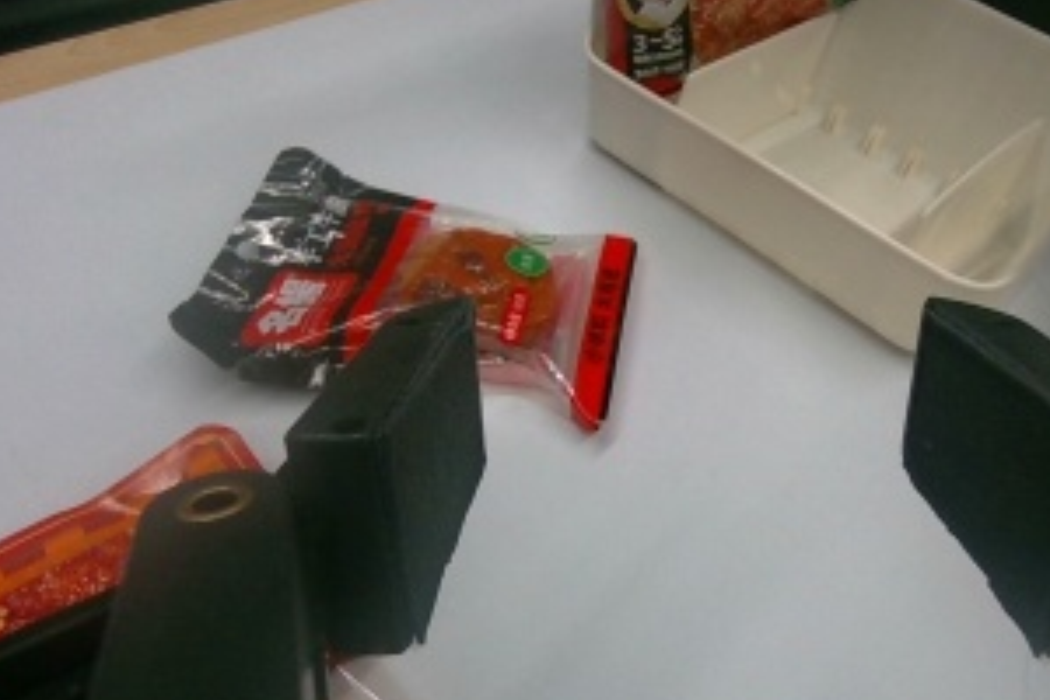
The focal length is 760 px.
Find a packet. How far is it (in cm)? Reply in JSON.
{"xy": [344, 253], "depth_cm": 29.7}
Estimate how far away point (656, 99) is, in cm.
33.3
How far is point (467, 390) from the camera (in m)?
0.098
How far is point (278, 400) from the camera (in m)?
0.262
